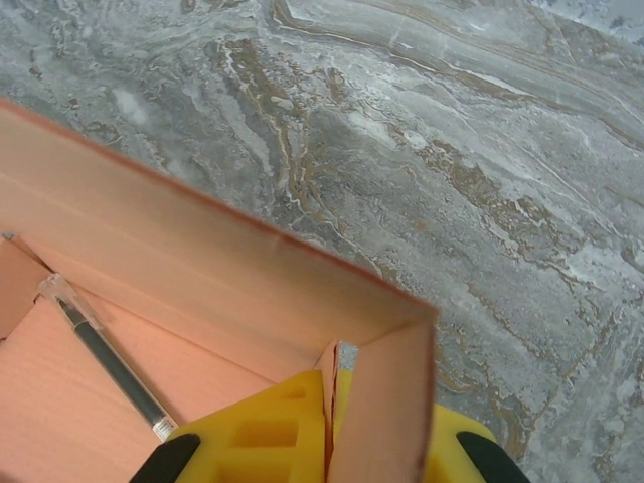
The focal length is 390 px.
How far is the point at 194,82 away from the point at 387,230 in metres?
0.16

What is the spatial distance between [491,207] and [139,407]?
0.23m

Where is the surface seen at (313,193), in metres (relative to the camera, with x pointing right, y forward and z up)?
(-0.006, 0.243, 0.030)

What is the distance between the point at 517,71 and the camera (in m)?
0.31

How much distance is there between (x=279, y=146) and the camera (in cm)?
25.2

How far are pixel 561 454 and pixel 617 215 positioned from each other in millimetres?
164

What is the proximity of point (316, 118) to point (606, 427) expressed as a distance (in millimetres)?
249

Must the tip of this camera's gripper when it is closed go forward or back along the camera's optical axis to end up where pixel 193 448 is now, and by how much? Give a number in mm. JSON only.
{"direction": "back", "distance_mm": 32}

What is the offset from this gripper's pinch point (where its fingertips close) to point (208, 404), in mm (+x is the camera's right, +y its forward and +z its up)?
(-56, 95, -43)

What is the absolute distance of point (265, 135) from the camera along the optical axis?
25.4 cm

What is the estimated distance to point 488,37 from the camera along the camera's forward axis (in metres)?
0.32

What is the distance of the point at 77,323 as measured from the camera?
0.19m

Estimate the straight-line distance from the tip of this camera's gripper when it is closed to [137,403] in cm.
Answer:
13.0

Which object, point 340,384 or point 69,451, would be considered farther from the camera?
point 69,451

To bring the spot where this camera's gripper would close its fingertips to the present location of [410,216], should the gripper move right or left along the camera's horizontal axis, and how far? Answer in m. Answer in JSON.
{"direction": "right", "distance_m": 0.053}

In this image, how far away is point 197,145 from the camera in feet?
0.80

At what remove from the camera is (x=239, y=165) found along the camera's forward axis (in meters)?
0.24

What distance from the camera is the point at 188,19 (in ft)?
0.93

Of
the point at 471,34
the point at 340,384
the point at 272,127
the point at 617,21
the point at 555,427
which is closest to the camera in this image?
the point at 340,384

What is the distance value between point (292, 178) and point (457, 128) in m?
0.13

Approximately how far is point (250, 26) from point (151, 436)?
27.3 centimetres

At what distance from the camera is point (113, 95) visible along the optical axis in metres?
0.25

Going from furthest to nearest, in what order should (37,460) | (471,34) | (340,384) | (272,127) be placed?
(471,34) > (272,127) > (37,460) > (340,384)

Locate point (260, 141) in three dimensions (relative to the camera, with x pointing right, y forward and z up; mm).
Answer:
(-41, 252, 64)

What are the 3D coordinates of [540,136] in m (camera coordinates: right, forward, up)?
(0.160, 0.287, 0.078)

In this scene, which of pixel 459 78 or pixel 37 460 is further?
pixel 459 78

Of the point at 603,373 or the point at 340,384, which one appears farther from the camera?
the point at 603,373
